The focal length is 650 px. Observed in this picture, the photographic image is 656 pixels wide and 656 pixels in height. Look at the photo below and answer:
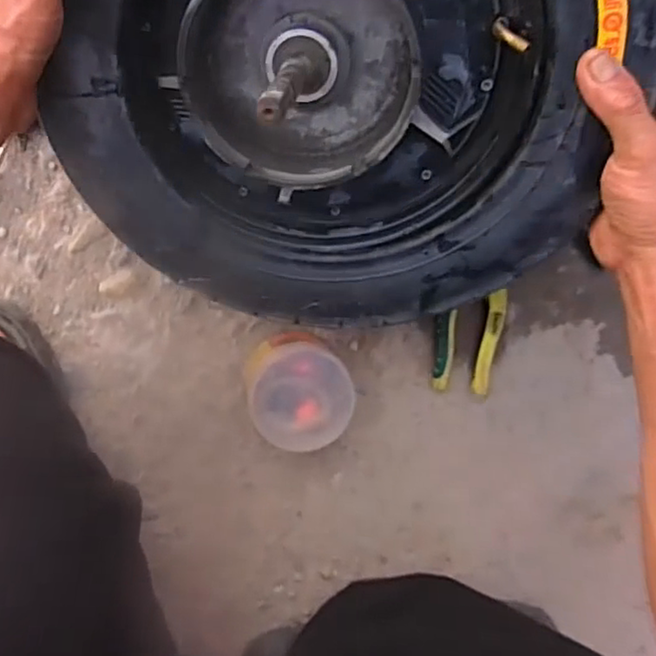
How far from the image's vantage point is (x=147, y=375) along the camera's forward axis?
1.853ft

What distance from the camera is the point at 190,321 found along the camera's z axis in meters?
0.56

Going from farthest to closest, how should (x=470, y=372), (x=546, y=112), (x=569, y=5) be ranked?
(x=470, y=372) → (x=546, y=112) → (x=569, y=5)

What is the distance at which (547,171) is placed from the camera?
1.308 ft

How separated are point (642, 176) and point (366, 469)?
35.2 cm

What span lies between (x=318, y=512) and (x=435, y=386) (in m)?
0.15

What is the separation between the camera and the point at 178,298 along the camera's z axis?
55.4cm

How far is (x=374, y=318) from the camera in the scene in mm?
473

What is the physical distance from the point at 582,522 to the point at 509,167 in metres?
0.38

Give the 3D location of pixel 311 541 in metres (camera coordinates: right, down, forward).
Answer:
(-0.020, 0.187, 0.609)

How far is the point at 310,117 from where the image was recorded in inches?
16.03

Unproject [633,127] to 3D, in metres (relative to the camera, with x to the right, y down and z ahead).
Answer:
(0.159, -0.109, 0.351)

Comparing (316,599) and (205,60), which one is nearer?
(205,60)

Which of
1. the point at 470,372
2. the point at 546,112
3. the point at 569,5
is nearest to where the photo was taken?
the point at 569,5

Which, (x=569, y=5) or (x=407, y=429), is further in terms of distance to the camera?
(x=407, y=429)

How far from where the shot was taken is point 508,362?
0.60 m

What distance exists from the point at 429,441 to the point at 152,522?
259 millimetres

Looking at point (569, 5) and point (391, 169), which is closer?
point (569, 5)

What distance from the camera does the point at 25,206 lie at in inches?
20.43

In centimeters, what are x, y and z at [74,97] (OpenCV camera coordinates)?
(-15.8, -14.3, 37.1)

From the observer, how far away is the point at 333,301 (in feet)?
1.53

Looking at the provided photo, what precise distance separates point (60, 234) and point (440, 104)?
333 millimetres

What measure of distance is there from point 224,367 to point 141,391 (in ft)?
0.25
